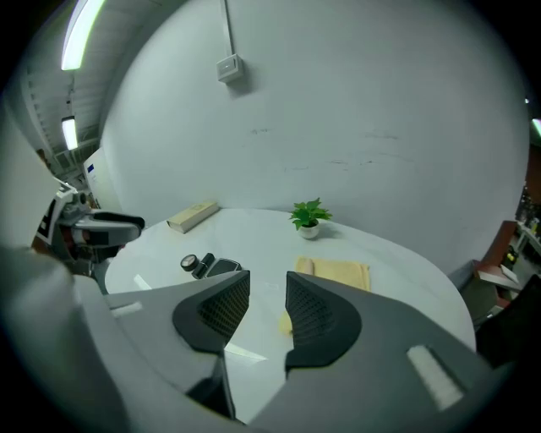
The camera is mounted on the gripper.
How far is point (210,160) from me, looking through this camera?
0.533 m
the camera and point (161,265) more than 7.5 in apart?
yes
